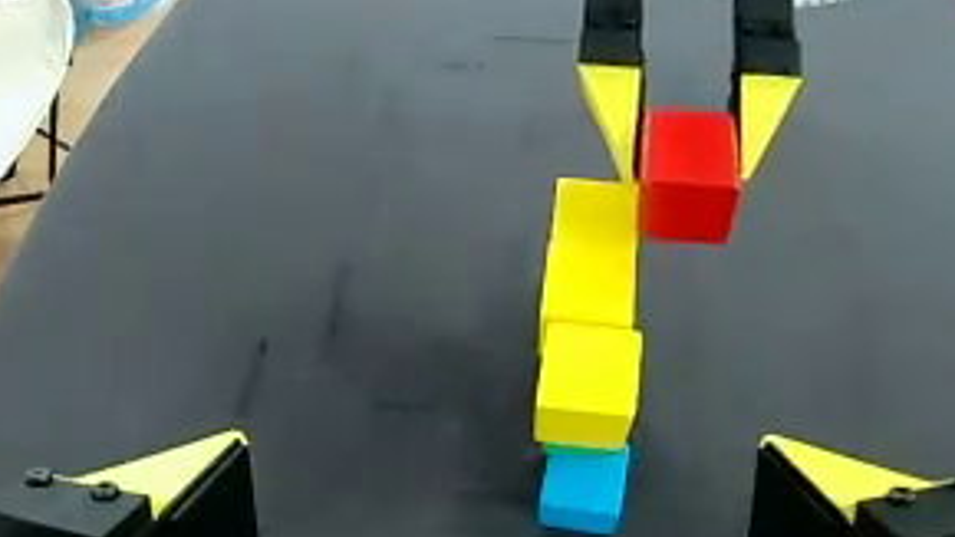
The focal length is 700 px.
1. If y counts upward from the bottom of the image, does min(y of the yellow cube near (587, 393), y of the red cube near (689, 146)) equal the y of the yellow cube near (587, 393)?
Yes.
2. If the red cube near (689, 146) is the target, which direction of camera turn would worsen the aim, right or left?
Left.
